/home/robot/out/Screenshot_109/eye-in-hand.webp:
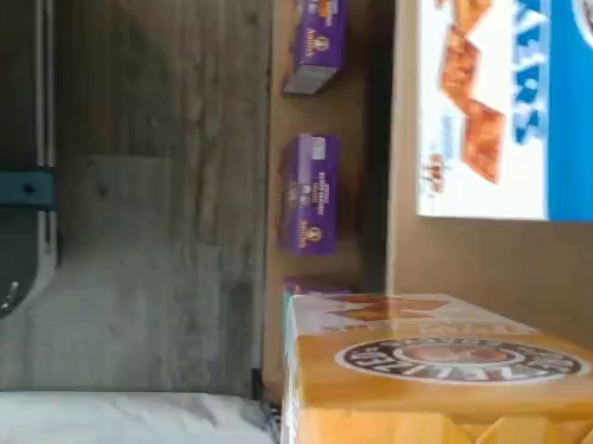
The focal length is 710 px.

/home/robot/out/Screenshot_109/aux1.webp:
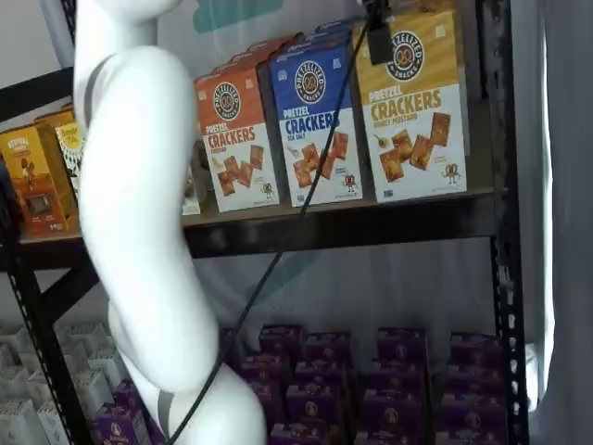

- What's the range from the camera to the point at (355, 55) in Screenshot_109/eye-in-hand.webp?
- around 102.7 cm
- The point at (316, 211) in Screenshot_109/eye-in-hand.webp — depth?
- around 80.9 cm
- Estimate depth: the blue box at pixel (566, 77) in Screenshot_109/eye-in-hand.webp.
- around 21.5 cm
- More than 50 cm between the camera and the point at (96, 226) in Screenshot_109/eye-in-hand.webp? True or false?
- true
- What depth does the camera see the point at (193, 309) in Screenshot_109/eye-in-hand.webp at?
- around 106.4 cm
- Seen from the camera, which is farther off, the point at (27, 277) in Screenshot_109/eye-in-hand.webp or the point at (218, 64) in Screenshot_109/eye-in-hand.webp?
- the point at (218, 64) in Screenshot_109/eye-in-hand.webp
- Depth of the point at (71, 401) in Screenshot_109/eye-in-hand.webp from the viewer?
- around 100.7 cm
